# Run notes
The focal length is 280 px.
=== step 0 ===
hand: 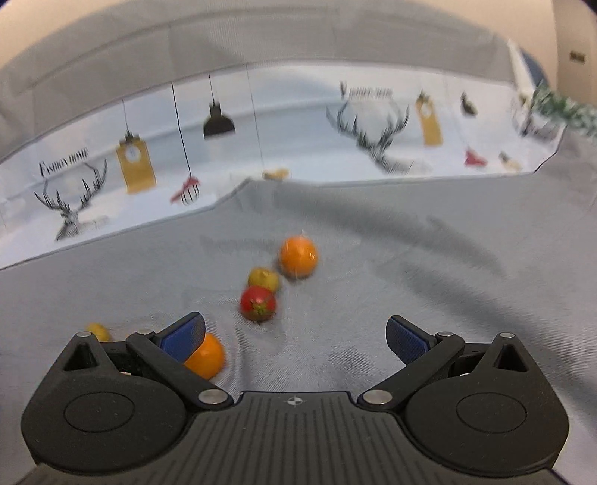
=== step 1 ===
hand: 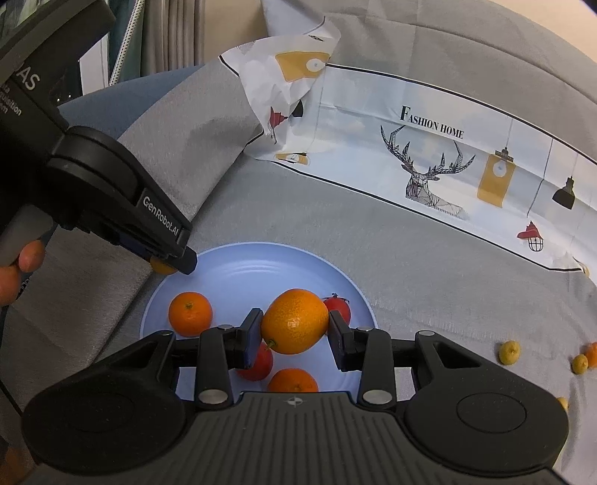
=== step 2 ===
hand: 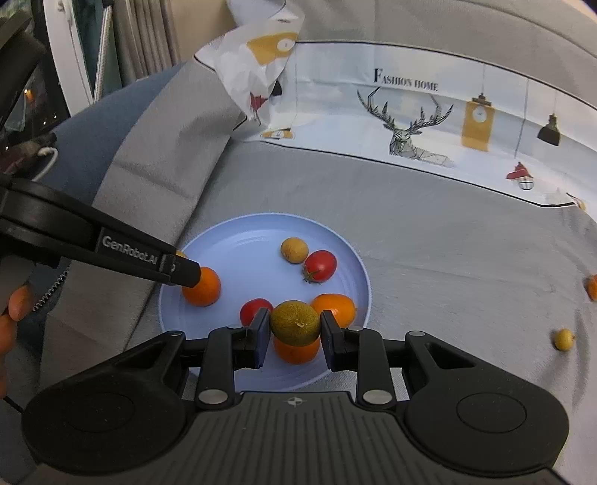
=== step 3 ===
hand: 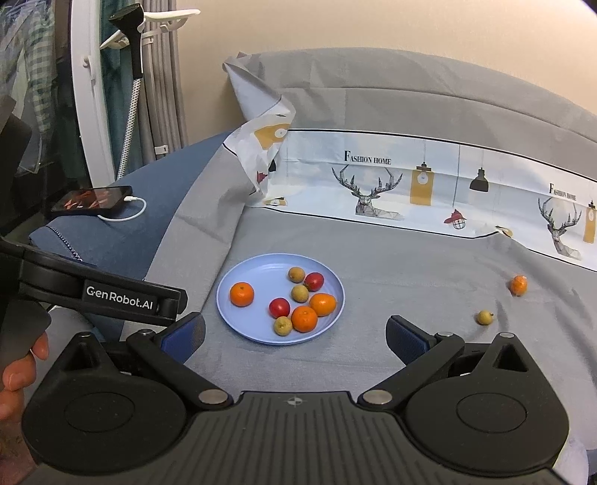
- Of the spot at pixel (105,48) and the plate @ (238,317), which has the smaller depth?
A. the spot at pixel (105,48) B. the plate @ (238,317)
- B
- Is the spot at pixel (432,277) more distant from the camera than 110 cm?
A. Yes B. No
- B
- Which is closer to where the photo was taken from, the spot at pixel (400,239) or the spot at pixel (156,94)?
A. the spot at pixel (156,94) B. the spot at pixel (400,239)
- B
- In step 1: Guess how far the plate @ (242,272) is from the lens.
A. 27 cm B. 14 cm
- A
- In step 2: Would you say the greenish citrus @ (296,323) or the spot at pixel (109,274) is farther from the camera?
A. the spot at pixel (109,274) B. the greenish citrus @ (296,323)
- A
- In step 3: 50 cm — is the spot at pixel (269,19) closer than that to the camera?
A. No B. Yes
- A
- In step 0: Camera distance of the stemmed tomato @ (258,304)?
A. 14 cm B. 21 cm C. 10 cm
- B
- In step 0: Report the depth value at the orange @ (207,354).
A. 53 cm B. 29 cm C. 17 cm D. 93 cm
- C
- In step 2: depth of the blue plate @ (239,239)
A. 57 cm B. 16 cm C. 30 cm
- C
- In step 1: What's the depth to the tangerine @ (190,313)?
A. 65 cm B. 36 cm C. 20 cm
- C
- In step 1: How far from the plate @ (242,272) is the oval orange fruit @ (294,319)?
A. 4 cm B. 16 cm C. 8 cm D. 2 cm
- B
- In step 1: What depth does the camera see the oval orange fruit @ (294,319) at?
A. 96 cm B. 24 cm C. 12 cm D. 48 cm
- C
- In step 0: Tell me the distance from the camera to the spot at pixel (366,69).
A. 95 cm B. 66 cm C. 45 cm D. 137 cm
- C
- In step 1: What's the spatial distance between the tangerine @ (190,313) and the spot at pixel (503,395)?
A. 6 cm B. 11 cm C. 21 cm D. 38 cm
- C
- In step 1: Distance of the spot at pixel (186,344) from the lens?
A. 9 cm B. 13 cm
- A
